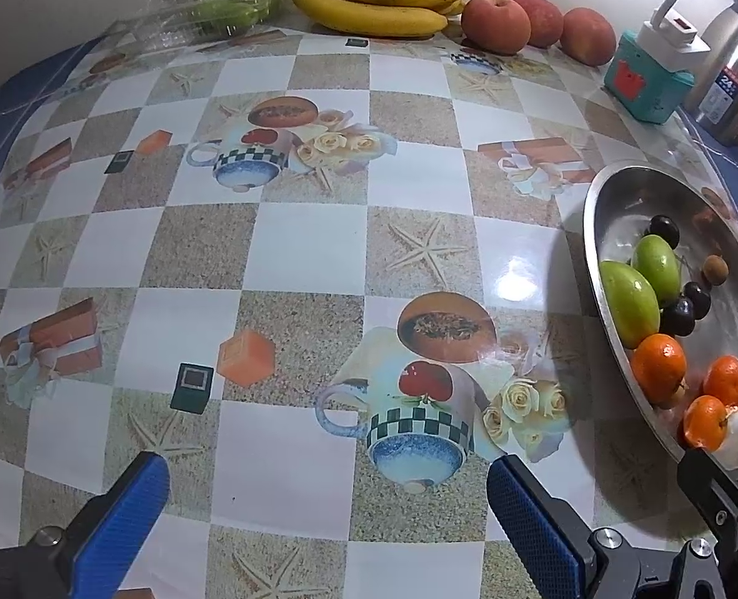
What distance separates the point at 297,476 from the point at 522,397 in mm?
120

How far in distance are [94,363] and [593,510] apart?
0.961 ft

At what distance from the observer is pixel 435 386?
0.18m

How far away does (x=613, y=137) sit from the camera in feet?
0.95

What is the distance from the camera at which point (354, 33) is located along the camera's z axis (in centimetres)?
32.8

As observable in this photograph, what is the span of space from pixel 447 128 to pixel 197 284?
20.8 centimetres

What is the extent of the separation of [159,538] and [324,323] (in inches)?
5.56

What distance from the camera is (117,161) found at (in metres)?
0.24

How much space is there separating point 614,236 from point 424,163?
147 mm

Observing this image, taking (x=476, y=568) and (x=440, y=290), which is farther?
(x=440, y=290)

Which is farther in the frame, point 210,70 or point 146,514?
point 210,70

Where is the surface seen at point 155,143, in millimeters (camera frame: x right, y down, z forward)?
(-163, -129, 252)

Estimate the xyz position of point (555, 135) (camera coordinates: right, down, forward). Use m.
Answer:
(0.160, -0.141, 0.277)

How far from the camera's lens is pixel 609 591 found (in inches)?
1.82

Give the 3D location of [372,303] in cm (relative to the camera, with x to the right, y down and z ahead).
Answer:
(0.2, 0.2, 20.2)

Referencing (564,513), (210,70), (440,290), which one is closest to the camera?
(564,513)

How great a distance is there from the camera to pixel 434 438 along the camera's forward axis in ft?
0.56

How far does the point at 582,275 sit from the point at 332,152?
0.598 feet

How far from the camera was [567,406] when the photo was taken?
18.3 cm

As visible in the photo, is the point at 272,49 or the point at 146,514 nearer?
the point at 146,514

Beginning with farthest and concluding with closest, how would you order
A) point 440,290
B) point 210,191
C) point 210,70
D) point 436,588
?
1. point 210,70
2. point 210,191
3. point 440,290
4. point 436,588

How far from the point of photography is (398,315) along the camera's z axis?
20.0cm

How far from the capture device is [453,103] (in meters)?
0.28
